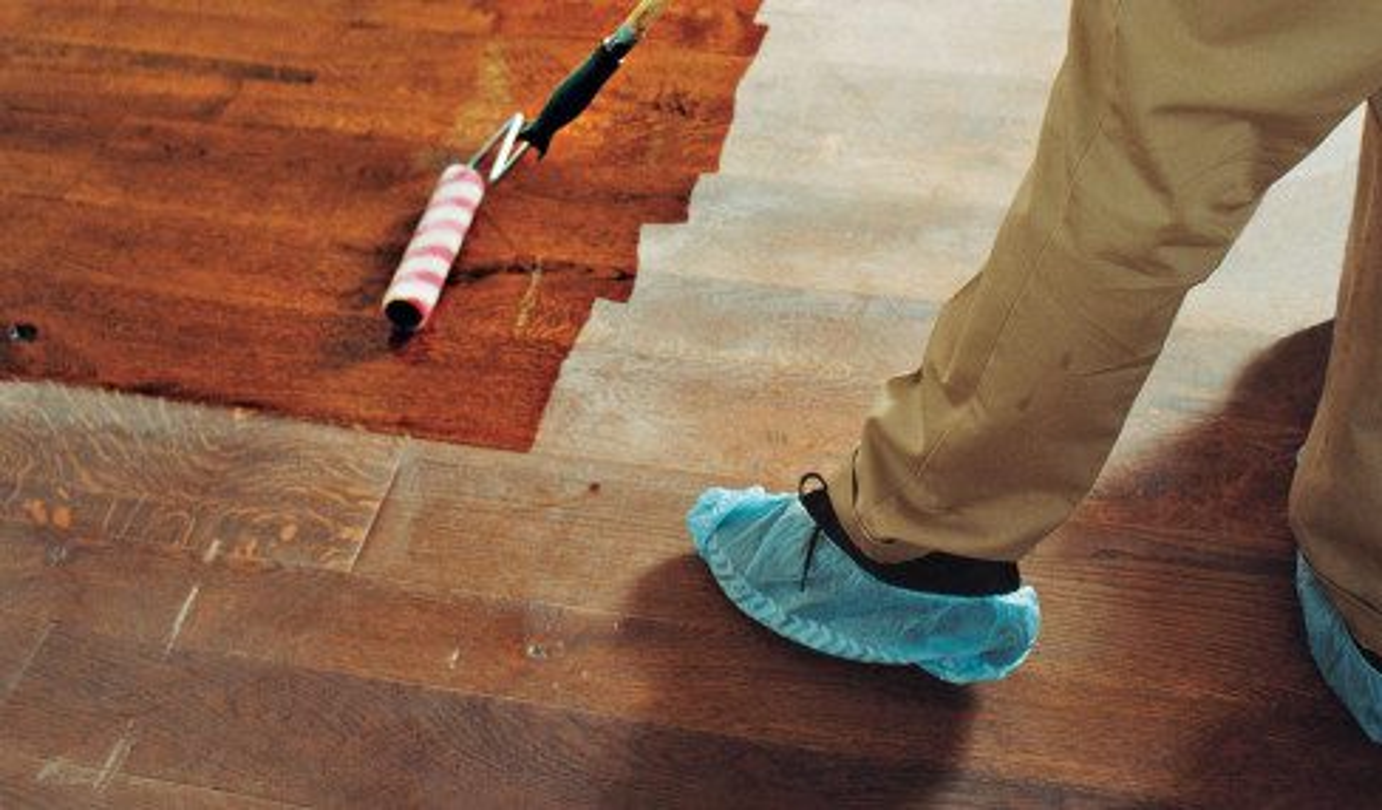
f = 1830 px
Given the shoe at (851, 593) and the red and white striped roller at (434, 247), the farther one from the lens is the red and white striped roller.
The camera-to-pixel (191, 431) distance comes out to 174 cm.
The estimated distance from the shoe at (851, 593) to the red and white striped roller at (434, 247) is 57 cm.
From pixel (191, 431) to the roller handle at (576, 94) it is 49 cm.
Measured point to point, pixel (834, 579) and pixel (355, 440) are 49 cm apart.
